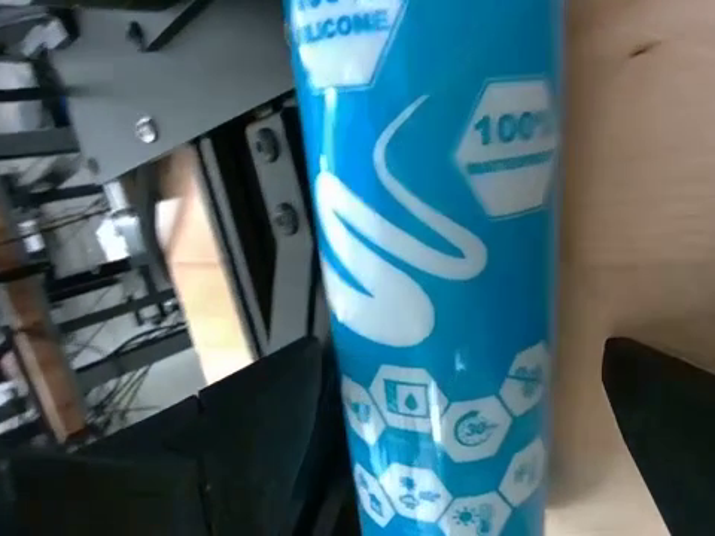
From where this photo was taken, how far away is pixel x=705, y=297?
3.2 in.
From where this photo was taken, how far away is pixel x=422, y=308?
3.1 in.
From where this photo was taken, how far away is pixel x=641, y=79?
3.2 in.
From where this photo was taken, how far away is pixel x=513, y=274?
3.1 in.
